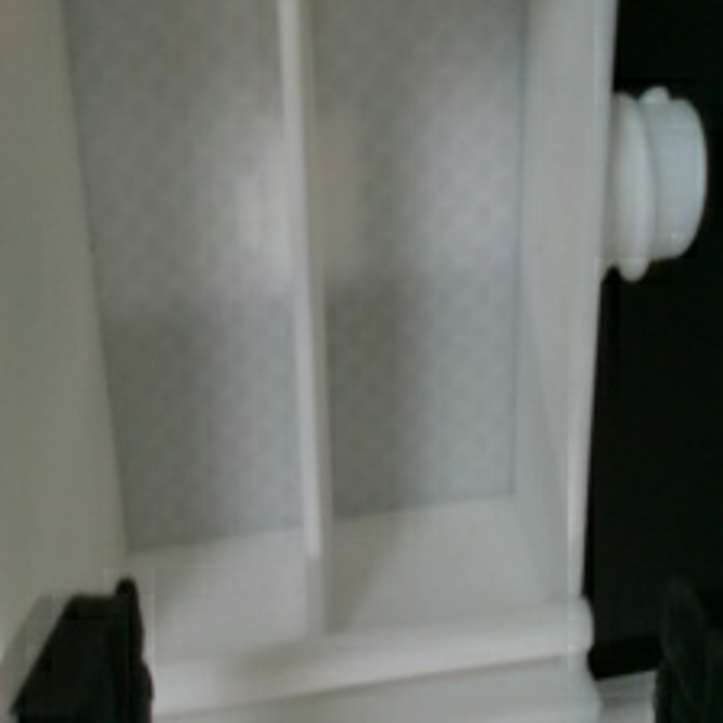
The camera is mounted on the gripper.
The real-world distance between the upright divider at (x=301, y=292) and point (x=463, y=598) is approximately 6.8 centimetres.
Judging by eye, the upright divider at (x=301, y=292) is 11.0 centimetres from the camera.
Along the camera's viewing axis, point (x=11, y=572) is 10.8 centimetres out.
In the depth comparison of point (x=59, y=495) and point (x=408, y=343), the closer one is point (x=59, y=495).
The range from the camera to point (x=379, y=40) is 13.9 centimetres.
In camera coordinates, point (x=59, y=185) has a depth of 13.1 centimetres.
The z-distance from the camera to point (x=485, y=627) is 11.5 centimetres.
